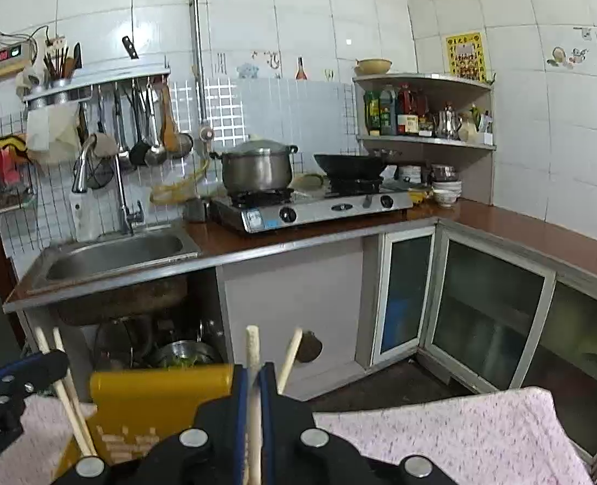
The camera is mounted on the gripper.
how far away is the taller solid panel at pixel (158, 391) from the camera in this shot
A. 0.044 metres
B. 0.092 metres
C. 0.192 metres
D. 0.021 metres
C
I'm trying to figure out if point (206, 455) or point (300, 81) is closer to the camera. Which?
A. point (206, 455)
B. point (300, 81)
A
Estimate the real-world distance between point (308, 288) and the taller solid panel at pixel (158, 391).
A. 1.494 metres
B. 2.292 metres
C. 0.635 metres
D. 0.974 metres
D
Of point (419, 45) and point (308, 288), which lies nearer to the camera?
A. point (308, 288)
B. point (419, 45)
A
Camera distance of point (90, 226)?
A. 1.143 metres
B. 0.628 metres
A
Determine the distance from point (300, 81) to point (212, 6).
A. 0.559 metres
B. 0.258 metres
A
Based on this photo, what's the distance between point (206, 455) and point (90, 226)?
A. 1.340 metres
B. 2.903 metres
A
